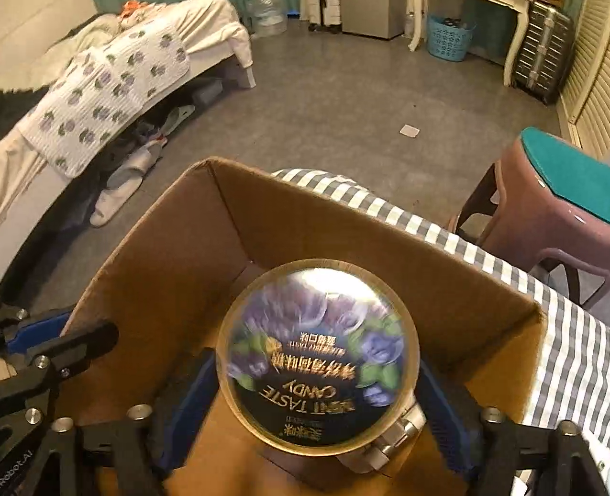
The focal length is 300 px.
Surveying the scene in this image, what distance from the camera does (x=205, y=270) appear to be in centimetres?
19.4

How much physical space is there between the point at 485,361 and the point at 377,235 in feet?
0.27

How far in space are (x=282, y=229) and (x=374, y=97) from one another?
1.42m

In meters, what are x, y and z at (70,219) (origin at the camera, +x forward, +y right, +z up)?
(1.070, -1.118, 0.165)

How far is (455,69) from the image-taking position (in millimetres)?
1568

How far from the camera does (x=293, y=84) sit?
146.7cm

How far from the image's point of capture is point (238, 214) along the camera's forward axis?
18.4 centimetres

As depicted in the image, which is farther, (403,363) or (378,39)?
(378,39)

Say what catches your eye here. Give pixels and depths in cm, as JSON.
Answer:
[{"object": "round blueberry mint candy tin", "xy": [318, 359], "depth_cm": 9.2}, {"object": "box", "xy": [163, 264], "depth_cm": 15.8}, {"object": "stand", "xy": [385, 446], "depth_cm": 13.5}]

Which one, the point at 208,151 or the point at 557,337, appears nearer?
the point at 557,337

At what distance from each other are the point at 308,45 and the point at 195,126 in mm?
1208

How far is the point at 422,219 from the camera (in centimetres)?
25.4

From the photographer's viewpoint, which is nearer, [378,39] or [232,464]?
[232,464]

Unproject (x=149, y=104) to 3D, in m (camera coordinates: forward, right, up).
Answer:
(1.020, -0.662, 0.625)

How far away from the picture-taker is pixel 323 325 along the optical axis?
97 mm

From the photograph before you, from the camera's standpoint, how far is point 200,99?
4.696 feet

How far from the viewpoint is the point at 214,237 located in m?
0.19

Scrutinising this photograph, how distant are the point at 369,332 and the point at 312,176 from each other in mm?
229
